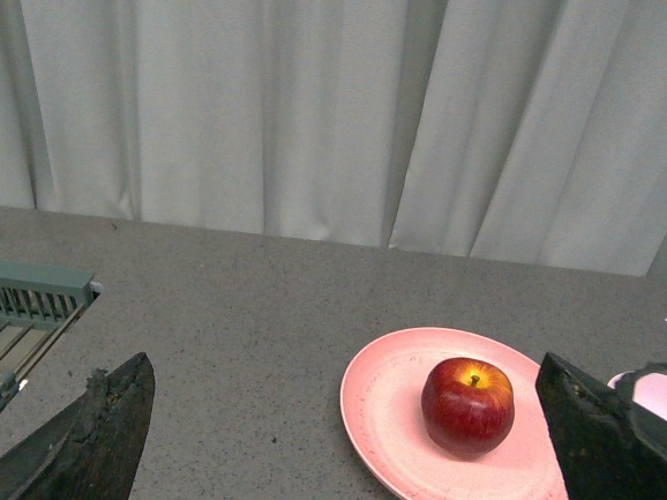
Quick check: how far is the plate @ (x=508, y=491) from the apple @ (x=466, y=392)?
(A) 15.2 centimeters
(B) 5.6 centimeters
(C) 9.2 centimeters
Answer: (C)
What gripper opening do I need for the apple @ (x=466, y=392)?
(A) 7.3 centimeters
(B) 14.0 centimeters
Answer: (A)
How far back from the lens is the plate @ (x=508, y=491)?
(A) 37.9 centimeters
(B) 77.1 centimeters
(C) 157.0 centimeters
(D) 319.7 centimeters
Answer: (A)
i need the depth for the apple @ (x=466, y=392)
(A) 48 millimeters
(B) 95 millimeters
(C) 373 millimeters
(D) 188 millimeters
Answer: (C)
